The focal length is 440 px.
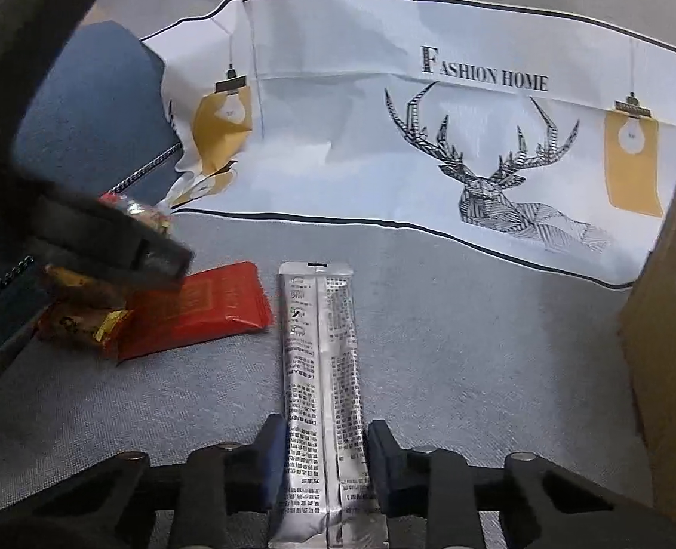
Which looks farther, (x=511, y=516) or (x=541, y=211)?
(x=541, y=211)

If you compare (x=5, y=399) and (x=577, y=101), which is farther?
(x=577, y=101)

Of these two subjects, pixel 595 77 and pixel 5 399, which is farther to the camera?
pixel 595 77

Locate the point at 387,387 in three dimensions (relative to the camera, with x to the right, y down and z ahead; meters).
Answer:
(0.021, 0.048, 0.186)

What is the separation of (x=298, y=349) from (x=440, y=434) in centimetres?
6.6

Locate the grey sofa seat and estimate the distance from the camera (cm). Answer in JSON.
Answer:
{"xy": [482, 354], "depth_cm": 20.2}

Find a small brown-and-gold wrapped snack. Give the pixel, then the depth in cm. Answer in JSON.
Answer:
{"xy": [85, 330], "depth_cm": 20.0}

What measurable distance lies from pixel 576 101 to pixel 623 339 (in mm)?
268

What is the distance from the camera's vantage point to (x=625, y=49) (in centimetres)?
33.6

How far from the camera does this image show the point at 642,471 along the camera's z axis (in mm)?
145

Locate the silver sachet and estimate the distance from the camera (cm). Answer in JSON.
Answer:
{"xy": [323, 366], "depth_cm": 16.1}

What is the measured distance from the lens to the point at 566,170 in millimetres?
374

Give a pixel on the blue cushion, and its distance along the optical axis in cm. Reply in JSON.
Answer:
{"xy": [94, 103], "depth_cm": 25.9}

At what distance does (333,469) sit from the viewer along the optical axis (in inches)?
5.15

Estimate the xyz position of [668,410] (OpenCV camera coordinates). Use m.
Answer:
(0.142, 0.053, 0.146)

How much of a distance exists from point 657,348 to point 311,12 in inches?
15.26

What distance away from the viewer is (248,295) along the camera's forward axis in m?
0.217

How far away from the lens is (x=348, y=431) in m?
0.142

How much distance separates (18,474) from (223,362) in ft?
0.361

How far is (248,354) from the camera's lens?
20.1 centimetres

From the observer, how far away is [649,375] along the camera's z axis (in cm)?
17.1

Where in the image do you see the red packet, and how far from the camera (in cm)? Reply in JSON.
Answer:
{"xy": [207, 309], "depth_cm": 20.7}
